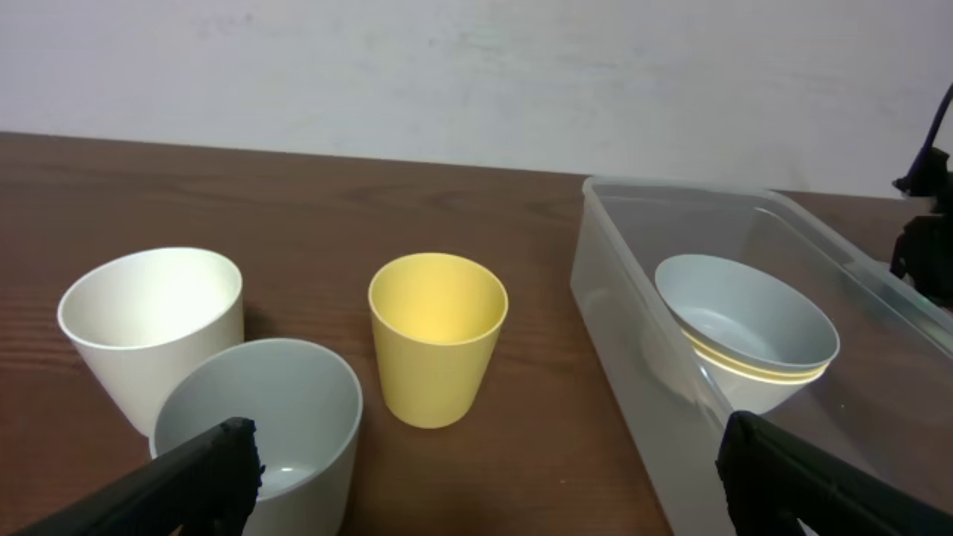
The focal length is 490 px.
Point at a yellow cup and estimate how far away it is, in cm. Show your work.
Location: (435, 292)
Edge pixels: (438, 253), (438, 426)
Size in pixels = 426 − 253 = 173 px
Actual size ≈ 10.3 cm
Distance from the camera = focal length × actual size ÷ size in pixels = 490 × 10.3 ÷ 173 = 29.2 cm
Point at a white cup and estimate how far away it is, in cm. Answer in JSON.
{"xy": [151, 317], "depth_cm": 26.7}
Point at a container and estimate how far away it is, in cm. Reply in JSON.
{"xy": [871, 414], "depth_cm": 31.8}
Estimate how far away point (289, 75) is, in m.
0.528
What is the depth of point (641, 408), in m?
0.285
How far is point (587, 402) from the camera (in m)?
0.325
